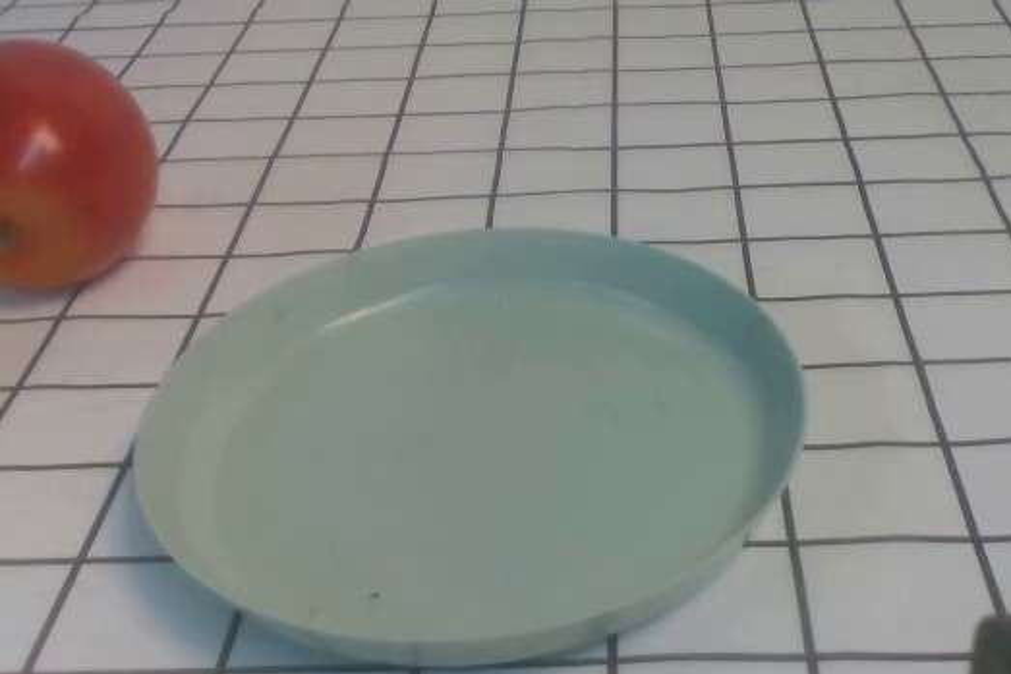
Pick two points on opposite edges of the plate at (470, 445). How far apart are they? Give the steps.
True span: about 18.7 cm
Edges: (136, 448), (799, 448)
Apparent span = 799 - 136 = 663 px
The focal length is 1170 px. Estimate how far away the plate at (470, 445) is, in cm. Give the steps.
Depth = focal length * true span / apparent span = 1170 * 18.7 / 663 = 33.0 cm
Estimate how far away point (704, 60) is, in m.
0.597
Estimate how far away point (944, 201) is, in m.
0.469
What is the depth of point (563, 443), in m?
0.351
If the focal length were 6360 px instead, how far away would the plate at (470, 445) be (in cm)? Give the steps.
Depth = focal length * true span / apparent span = 6360 * 18.7 / 663 = 179.4 cm
